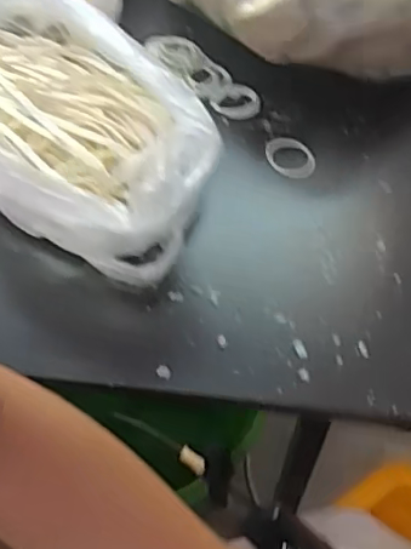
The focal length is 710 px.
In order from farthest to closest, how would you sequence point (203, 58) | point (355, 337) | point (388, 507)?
point (203, 58) > point (388, 507) > point (355, 337)

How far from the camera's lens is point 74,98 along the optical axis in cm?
60.5

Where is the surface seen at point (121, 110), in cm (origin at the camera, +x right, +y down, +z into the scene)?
(-7.0, -13.5, 59.7)

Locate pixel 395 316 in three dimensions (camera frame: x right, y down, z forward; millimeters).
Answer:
(146, 33, 548)

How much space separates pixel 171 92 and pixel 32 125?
0.122 m

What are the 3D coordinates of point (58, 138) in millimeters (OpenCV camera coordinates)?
(-118, -109, 578)

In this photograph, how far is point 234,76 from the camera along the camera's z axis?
0.746 metres

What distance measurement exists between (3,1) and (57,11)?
50 mm

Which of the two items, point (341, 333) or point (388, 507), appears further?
point (388, 507)

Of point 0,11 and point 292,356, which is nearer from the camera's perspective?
point 292,356

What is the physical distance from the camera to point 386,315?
21.56 inches

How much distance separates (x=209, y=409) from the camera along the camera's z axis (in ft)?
1.584

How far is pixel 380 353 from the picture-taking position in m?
0.524

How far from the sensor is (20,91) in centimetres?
60.7

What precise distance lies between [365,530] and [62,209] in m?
0.332

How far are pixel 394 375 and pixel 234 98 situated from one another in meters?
0.354

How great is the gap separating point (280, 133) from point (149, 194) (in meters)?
0.230

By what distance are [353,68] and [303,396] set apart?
38.2cm

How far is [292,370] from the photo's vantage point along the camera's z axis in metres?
0.507

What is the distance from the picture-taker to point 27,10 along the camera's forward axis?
644mm

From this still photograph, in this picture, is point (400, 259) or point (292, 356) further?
point (400, 259)

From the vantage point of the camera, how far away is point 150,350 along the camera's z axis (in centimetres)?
51.9

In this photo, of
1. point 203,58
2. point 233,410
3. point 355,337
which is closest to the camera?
point 233,410
